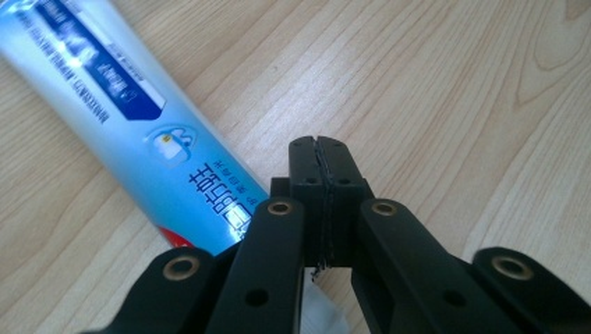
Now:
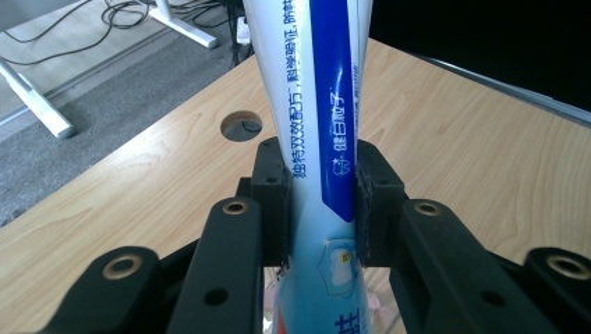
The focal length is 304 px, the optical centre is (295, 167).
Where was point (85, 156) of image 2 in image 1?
out of view
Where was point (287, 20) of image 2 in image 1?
moved
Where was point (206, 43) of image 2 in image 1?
out of view
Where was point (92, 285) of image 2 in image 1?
on the gripper
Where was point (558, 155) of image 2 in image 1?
out of view
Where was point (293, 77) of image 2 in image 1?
moved
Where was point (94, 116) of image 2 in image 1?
out of view
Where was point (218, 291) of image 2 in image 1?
on the gripper
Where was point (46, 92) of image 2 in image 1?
out of view
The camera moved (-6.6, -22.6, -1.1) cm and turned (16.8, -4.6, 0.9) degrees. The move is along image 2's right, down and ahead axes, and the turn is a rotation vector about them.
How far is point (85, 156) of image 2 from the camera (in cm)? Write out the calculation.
Match in image 1: out of view, so can't triangulate
Depth by eye ≈ 108.3 cm
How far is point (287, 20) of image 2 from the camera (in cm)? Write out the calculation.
Match in image 1: it moved, so can't triangulate
Depth by eye ≈ 7.5 cm
